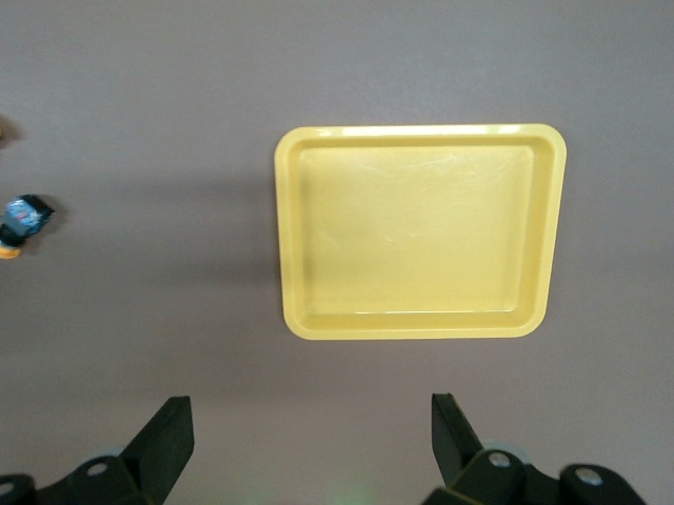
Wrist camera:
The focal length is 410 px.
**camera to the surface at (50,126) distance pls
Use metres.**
0.481 metres.

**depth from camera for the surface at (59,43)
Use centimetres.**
45.6 centimetres.

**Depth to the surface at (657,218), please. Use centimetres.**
50.6 centimetres.

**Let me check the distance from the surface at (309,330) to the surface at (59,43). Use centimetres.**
44.1 centimetres.

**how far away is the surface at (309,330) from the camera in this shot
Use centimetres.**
52.2 centimetres.

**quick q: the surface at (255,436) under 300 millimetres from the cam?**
No.

